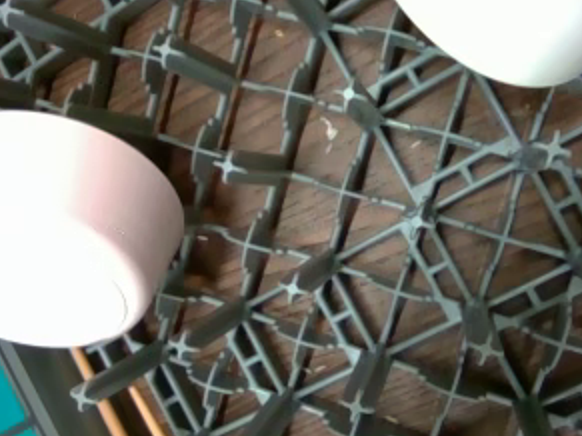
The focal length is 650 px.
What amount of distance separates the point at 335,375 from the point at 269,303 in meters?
0.050

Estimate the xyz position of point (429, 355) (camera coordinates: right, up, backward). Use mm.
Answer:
(68, -68, -320)

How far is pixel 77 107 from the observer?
1.054 feet

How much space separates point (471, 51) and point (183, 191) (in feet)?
0.581

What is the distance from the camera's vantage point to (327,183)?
0.327 m

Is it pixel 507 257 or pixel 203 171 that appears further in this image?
pixel 203 171

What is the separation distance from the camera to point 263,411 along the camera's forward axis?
0.298 meters

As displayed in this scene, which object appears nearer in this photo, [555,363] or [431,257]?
[555,363]

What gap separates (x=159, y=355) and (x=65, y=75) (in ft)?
0.538

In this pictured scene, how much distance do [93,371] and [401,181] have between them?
0.192 meters

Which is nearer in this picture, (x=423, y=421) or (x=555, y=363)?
(x=555, y=363)

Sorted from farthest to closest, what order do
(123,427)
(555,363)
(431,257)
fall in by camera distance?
1. (123,427)
2. (431,257)
3. (555,363)

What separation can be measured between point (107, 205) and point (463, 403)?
0.643 ft

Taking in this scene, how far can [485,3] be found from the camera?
0.692 ft

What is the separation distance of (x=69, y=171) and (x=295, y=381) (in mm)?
158

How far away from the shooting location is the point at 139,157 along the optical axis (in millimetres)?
265

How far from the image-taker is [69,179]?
0.243 metres

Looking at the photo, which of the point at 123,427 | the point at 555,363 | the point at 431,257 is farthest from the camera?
the point at 123,427

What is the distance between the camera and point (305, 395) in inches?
13.06

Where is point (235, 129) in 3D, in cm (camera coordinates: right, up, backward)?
(-2.9, 4.6, -34.0)

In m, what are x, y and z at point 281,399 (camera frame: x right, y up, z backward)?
(-0.005, -0.088, -0.314)

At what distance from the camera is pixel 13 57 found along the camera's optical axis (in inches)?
14.19

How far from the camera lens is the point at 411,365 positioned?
0.317 meters
